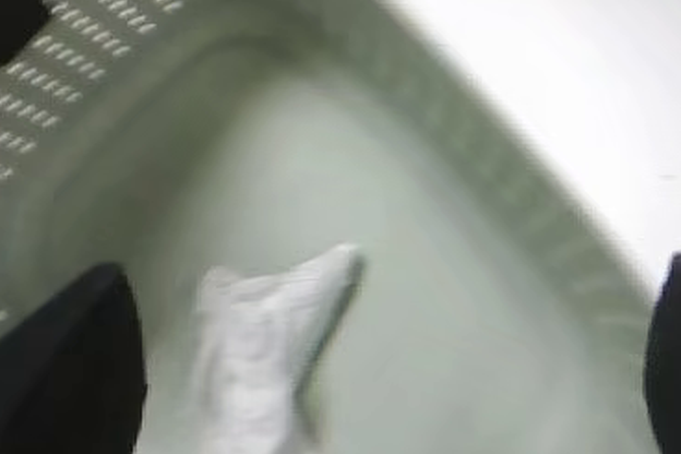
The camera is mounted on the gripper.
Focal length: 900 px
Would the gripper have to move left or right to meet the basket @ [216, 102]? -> Left
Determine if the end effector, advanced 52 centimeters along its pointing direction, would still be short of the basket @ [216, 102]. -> No
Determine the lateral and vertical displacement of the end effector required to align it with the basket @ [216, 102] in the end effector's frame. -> Left: 6.6 centimeters, down: 5.4 centimeters
